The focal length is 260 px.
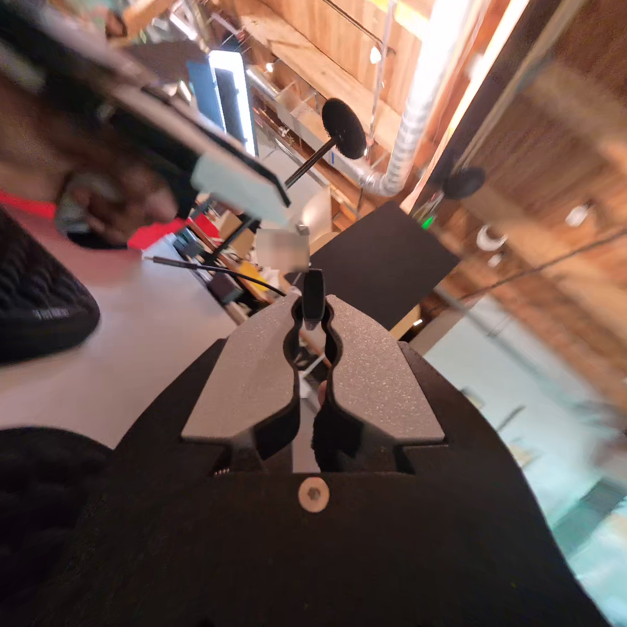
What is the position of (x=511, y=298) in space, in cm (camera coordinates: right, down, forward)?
(307.7, -22.6, 408.7)

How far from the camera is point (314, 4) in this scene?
310.3cm

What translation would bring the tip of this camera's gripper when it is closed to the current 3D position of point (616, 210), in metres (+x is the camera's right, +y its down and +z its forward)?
(2.661, -0.900, 2.166)

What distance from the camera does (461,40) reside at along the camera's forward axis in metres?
1.652

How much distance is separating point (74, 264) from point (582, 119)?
293.5 cm

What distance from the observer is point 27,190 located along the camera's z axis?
0.145m

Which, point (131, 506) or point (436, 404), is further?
point (436, 404)

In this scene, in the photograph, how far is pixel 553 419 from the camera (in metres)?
4.362

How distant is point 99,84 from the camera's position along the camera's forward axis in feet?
0.345

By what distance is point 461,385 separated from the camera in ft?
15.126

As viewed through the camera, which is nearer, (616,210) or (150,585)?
(150,585)

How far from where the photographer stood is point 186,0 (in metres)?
3.678

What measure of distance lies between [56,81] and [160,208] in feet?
0.181

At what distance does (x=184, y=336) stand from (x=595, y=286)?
4.035 metres

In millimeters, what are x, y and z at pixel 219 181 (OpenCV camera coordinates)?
(-47, -66, 131)

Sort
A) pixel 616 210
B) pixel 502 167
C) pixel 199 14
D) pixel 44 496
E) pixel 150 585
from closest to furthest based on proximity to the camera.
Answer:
pixel 150 585 < pixel 44 496 < pixel 616 210 < pixel 502 167 < pixel 199 14

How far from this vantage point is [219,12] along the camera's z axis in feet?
13.311

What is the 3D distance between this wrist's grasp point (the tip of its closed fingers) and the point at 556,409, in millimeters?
6067

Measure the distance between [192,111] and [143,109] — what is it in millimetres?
68

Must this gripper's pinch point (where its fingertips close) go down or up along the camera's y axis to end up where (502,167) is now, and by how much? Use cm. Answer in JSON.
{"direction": "up", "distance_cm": 155.9}

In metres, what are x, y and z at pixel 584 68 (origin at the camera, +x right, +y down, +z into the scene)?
(1.901, -1.720, 1.846)

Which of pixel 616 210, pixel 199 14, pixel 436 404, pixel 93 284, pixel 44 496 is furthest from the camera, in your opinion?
pixel 199 14

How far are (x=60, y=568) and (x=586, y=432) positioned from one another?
254.40 inches

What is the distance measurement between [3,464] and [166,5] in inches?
251.17

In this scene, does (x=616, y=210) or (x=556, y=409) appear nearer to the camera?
(x=616, y=210)

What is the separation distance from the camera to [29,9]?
0.108 metres

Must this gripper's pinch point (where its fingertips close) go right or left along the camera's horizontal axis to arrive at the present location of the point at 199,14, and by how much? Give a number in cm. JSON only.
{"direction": "left", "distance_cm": 167.7}
